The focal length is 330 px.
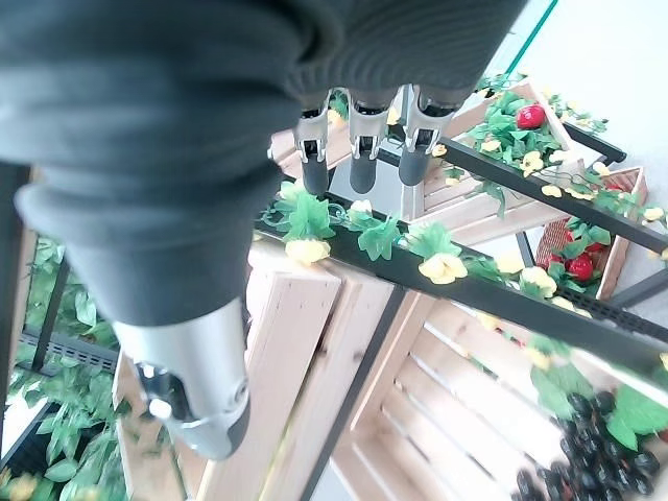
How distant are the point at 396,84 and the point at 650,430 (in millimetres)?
533

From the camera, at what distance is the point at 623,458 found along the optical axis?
0.41 m

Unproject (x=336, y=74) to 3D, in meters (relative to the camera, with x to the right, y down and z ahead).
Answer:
(0.004, -0.044, 0.076)

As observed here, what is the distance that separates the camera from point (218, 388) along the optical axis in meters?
0.09

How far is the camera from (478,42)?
0.07 meters

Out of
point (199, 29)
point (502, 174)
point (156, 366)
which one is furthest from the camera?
point (502, 174)

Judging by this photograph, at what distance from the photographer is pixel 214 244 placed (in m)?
0.07

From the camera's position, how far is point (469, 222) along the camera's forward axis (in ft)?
2.90

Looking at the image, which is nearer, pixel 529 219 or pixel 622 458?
pixel 622 458

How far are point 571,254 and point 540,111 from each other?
47.9 centimetres

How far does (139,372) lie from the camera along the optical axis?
3.22 inches

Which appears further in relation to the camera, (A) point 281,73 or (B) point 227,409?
(B) point 227,409

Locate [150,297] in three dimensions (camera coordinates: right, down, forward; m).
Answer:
(-0.035, 0.007, 0.070)

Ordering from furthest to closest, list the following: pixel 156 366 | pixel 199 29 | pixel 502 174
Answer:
1. pixel 502 174
2. pixel 156 366
3. pixel 199 29

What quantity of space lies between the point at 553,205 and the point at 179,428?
34.53 inches

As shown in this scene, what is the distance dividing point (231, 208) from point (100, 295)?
3.5cm

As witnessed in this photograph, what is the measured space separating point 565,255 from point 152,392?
4.317 feet

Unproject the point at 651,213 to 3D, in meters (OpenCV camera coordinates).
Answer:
(0.823, -0.131, 0.805)

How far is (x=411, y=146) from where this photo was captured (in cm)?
17.8

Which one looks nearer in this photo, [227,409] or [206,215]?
[206,215]

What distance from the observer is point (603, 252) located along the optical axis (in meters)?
1.06

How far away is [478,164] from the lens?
722mm

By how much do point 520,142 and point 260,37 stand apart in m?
1.00
